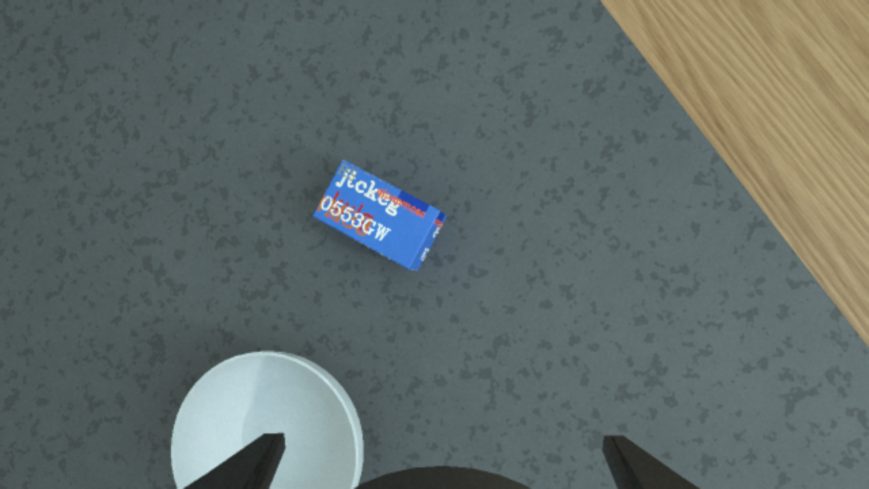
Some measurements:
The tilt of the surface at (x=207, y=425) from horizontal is 53°.
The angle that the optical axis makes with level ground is 79°.
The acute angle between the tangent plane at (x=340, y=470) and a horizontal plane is 36°.
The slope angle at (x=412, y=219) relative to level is 0°.
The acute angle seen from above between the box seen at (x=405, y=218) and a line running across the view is 29°.
